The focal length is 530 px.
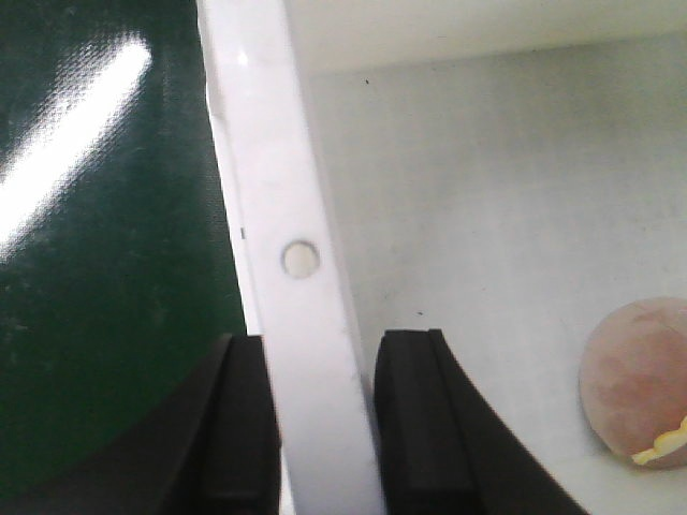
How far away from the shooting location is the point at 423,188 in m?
0.312

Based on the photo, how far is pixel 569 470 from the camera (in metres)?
0.296

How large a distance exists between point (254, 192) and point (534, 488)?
2.50 inches

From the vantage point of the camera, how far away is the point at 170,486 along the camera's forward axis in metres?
0.064

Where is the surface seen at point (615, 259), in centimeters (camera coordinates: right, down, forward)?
(17.8, 1.6, 33.4)

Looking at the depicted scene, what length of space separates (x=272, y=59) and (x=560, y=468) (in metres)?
0.289

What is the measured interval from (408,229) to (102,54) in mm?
241

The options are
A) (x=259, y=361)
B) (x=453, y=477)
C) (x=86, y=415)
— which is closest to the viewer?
(x=453, y=477)

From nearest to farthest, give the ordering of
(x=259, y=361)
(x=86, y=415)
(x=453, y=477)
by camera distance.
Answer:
(x=453, y=477), (x=259, y=361), (x=86, y=415)

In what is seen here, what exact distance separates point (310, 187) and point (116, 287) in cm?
26.8

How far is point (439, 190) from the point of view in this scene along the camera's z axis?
313 millimetres

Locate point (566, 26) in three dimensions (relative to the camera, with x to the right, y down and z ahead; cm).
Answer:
(14.8, -13.1, 33.6)

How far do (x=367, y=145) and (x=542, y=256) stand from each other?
0.414 feet

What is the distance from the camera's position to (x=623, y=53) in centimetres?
36.7

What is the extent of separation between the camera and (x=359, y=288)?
316mm

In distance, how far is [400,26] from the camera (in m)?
0.293

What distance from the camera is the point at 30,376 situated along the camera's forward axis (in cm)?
32.0

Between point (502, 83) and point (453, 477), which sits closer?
point (453, 477)

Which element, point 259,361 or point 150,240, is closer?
point 259,361

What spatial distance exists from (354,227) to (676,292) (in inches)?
8.35

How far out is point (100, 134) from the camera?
34.4cm

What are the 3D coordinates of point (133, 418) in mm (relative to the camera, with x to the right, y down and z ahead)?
(-119, 112, 322)

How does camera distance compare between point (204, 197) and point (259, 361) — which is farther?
point (204, 197)
